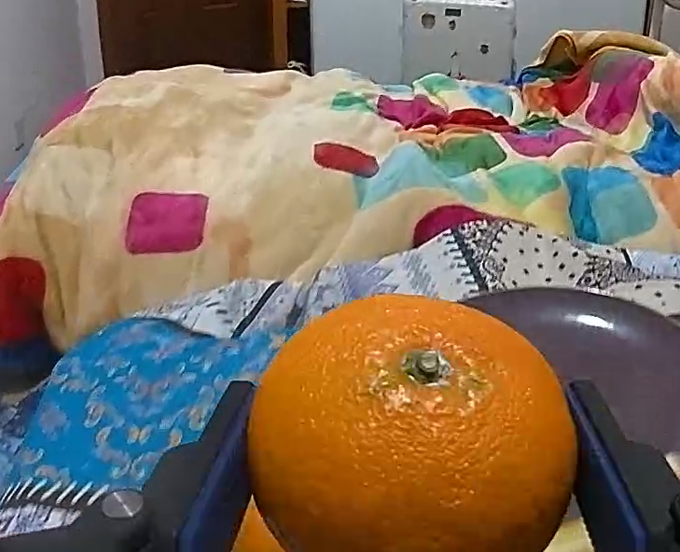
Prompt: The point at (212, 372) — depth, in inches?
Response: 13.7in

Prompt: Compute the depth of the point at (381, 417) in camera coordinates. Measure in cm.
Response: 8.6cm

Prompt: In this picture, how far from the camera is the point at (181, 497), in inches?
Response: 3.2in

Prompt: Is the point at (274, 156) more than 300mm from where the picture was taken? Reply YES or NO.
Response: YES

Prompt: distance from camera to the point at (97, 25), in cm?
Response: 240.6cm

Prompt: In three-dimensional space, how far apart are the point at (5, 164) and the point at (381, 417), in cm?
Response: 211.1cm

